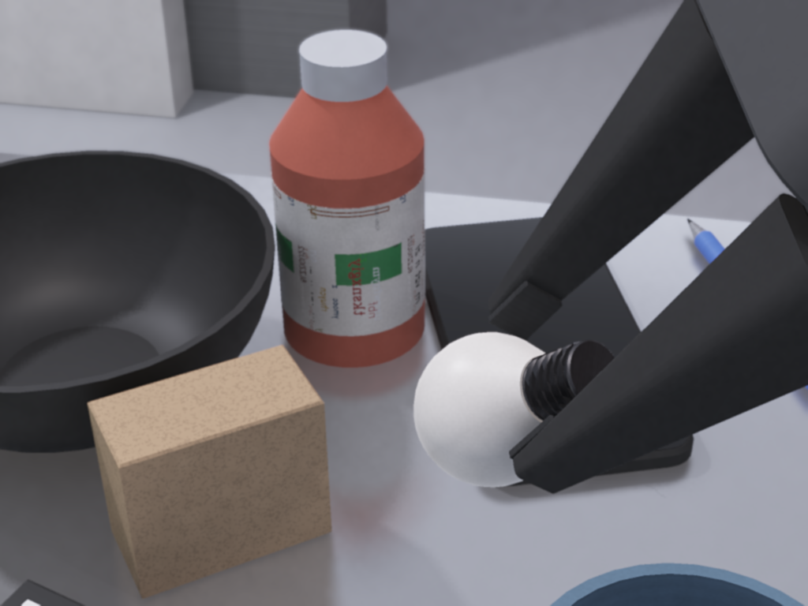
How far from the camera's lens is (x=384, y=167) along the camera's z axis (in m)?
0.469

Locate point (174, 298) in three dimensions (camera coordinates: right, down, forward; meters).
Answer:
(-0.090, -0.002, 0.532)

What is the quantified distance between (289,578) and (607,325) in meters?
0.166

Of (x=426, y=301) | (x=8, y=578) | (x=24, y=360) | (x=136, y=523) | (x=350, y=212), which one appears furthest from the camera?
(x=426, y=301)

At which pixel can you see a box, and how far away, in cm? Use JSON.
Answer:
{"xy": [213, 468], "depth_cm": 40.4}

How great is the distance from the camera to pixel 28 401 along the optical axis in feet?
1.366

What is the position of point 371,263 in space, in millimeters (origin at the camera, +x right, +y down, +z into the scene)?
(-12, -14, 488)

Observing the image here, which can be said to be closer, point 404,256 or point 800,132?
point 800,132

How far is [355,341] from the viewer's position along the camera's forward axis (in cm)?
50.6

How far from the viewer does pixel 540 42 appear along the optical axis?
2.504 meters

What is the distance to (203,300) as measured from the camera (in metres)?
0.524

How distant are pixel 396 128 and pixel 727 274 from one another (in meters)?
0.227

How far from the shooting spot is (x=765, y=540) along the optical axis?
43.7 centimetres

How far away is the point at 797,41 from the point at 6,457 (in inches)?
12.71

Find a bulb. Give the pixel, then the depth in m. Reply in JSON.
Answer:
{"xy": [495, 400], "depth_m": 0.319}

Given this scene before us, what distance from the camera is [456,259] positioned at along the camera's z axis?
558mm

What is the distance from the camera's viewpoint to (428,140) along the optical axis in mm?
2202

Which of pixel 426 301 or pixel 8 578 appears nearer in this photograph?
pixel 8 578

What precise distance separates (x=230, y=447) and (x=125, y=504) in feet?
0.112
